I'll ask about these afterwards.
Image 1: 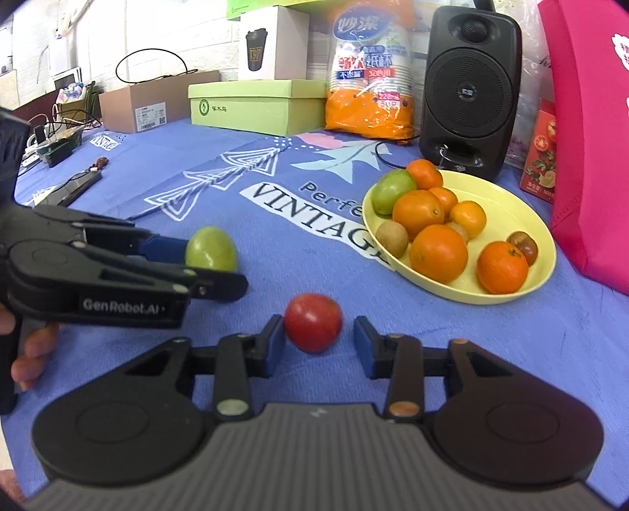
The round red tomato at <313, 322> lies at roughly 14.3 cm from the camera.
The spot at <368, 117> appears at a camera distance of 41.3 cm.
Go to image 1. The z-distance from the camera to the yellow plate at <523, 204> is 24.8 cm.
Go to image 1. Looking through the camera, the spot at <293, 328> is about 14.5 cm away.
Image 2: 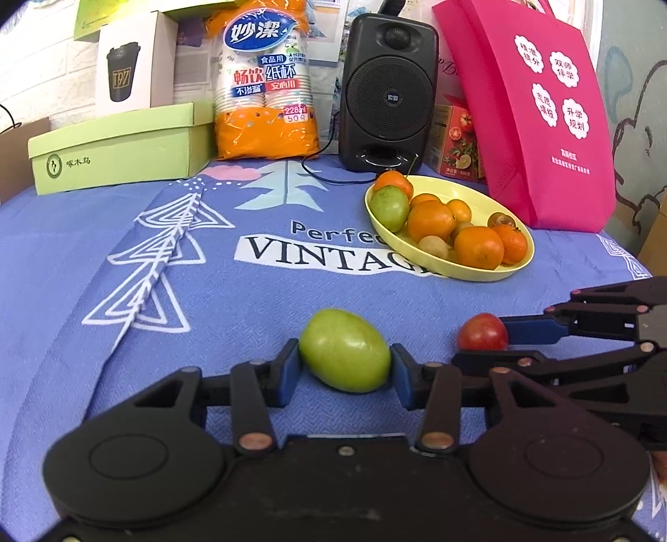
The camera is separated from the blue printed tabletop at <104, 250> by 20.2 cm.
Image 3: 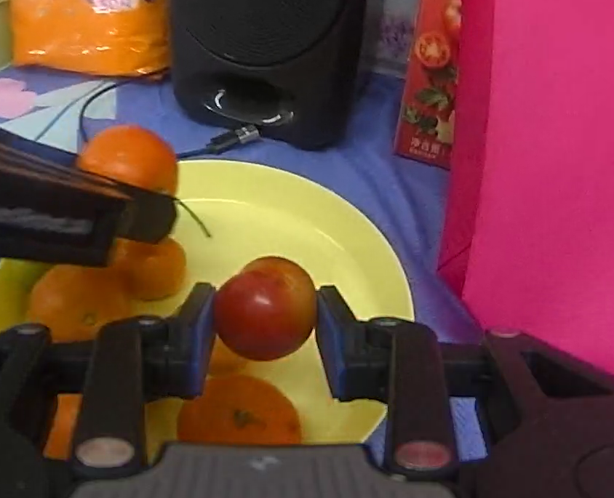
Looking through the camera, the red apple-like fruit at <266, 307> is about 12.9 cm away.
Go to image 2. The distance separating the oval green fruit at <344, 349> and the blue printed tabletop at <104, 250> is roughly 21.7 cm.
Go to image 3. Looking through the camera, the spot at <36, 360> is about 7.7 cm away.
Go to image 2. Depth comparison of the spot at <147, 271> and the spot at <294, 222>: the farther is the spot at <294, 222>.
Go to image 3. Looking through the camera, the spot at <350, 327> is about 10.8 cm away.
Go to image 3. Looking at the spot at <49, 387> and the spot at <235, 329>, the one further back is the spot at <235, 329>.
